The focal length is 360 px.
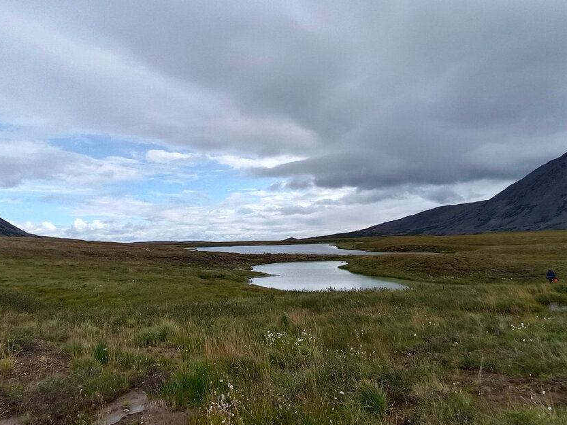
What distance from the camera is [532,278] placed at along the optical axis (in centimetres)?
3980

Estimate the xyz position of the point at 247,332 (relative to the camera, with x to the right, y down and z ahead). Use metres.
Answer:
(-1.12, 3.65, 11.01)

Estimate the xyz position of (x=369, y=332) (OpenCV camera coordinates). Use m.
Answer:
(2.65, 3.74, 11.39)

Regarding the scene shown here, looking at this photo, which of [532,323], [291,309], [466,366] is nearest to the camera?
[466,366]

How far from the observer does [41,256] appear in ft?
172

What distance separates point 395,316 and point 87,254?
2389 inches

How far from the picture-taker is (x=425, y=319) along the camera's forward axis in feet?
44.3

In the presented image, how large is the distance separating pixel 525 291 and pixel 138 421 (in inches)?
950

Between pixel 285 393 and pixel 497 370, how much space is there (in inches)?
190

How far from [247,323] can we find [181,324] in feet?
7.90

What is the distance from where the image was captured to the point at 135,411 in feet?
18.8

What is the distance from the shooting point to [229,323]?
43.8ft

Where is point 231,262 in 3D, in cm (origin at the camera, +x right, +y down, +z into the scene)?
(-1140, 1086, 7846)

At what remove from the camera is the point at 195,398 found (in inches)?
239

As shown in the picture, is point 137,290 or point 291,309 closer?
point 291,309

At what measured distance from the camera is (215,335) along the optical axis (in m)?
10.2

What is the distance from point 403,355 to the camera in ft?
29.7

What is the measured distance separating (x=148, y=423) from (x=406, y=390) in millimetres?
4141

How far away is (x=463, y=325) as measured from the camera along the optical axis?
12.3 meters

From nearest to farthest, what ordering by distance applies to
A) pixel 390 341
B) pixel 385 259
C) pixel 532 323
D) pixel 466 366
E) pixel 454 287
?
1. pixel 466 366
2. pixel 390 341
3. pixel 532 323
4. pixel 454 287
5. pixel 385 259

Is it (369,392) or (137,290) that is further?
(137,290)

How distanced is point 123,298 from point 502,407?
90.7ft
